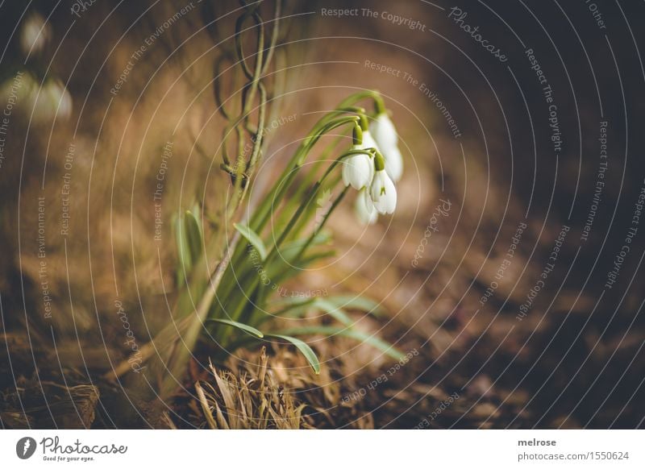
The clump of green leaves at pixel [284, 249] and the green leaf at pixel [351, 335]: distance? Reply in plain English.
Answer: The vector from the clump of green leaves at pixel [284, 249] to the green leaf at pixel [351, 335] has a length of 1.9 inches.
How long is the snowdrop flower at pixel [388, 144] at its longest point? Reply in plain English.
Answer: The overall length of the snowdrop flower at pixel [388, 144] works out to 1.1 inches.
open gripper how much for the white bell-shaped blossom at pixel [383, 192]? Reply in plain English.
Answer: Edge to edge, the white bell-shaped blossom at pixel [383, 192] spans 0.4 inches.
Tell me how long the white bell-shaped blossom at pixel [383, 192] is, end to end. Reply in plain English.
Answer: At full length, the white bell-shaped blossom at pixel [383, 192] measures close to 0.7 inches.
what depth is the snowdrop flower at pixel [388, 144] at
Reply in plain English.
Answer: In camera coordinates, the snowdrop flower at pixel [388, 144] has a depth of 10.3 inches.
